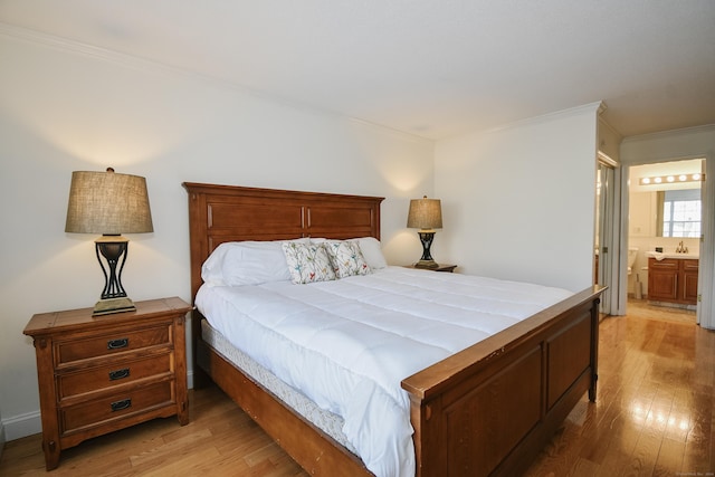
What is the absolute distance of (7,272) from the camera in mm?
2023

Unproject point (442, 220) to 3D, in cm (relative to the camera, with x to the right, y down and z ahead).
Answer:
(114, -24, 467)

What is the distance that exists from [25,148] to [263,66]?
1.53 m

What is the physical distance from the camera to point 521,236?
3918 millimetres

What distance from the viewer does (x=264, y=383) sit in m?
1.78

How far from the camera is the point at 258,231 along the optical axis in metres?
2.96

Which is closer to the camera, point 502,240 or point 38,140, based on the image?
point 38,140

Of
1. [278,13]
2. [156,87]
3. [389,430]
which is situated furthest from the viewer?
[156,87]

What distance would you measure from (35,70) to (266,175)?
1.56 meters

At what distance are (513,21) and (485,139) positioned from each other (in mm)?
2304

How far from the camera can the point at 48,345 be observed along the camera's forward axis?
5.71ft

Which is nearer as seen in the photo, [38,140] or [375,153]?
[38,140]

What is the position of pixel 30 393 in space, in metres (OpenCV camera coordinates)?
(-1.98, 0.94, 2.12)

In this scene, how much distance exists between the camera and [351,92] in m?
3.01

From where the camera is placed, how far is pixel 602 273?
4.57 m

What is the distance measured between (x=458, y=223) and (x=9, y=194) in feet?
13.6

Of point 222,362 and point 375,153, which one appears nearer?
point 222,362

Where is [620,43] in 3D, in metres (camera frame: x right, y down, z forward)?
(1.64, -1.22, 2.18)

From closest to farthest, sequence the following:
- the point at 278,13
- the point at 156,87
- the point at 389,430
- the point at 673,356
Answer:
the point at 389,430 < the point at 278,13 < the point at 156,87 < the point at 673,356

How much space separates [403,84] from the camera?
284cm

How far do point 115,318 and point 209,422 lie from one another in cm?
86

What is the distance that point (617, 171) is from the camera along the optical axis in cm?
455

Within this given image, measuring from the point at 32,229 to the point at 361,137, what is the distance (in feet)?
9.33
